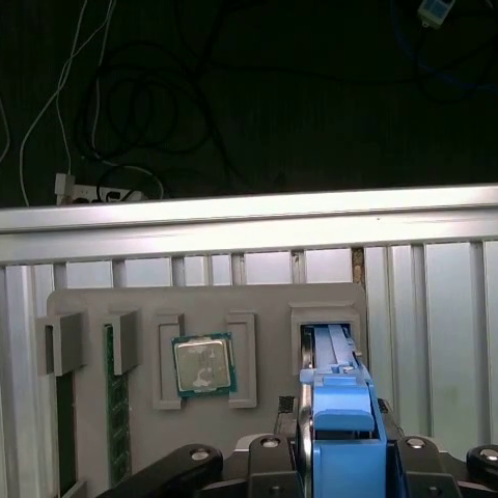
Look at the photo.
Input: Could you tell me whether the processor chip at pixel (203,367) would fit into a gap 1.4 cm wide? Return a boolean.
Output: false
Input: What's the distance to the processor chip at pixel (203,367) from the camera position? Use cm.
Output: The depth is 25.4 cm.
